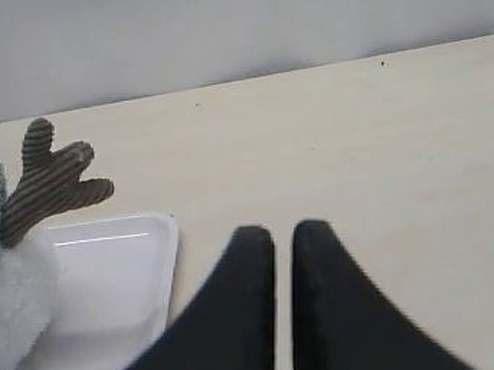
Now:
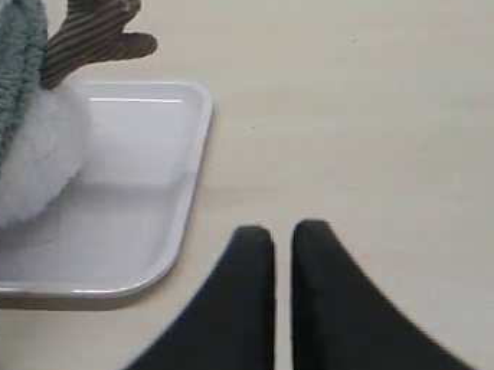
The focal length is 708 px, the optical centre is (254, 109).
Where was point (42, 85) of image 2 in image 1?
[3, 245]
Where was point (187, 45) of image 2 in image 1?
[151, 174]
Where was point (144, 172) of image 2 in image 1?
[117, 313]
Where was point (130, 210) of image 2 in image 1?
[105, 357]
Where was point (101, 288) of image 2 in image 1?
out of view
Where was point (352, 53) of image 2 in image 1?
[311, 163]
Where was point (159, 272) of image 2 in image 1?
out of view
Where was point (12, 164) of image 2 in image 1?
out of view
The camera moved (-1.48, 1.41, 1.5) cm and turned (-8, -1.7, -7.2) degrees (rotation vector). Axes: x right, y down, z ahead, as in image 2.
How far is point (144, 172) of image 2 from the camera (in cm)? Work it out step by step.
Match in image 1: (117, 313)
Lens distortion: small
With the camera's turn undone = (117, 313) rotated by (8, 1.7, 7.2) degrees = (125, 192)
Parallax in y = 192 − 172 = 20 px
Pixels from centre = 192 − 109 = 83 px
Depth = (focal length × move down − pixels from centre × move ahead) / parallax = (708 × 1.41 − 83 × 1.5) / 20 = (998.28 − 124.5) / 20 = 873.78 / 20 = 43.7 cm
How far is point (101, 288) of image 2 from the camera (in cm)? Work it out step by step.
Match in image 1: out of view, so can't triangulate
Depth by eye ≈ 34.9 cm
